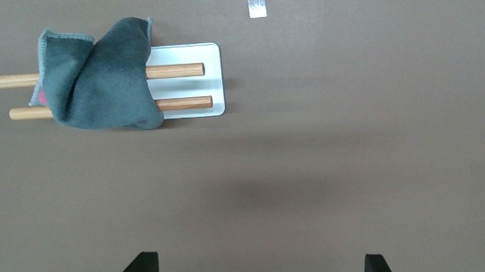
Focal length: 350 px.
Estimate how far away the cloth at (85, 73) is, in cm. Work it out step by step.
True span ≈ 10.5 cm
Edges: (40, 73), (145, 73)
Span in the image = 145 - 40 = 105 px
Depth = focal length * true span / span in the image = 350 * 10.5 / 105 = 35.0 cm
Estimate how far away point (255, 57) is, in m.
0.511
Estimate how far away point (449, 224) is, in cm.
57.2
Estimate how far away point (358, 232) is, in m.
0.568
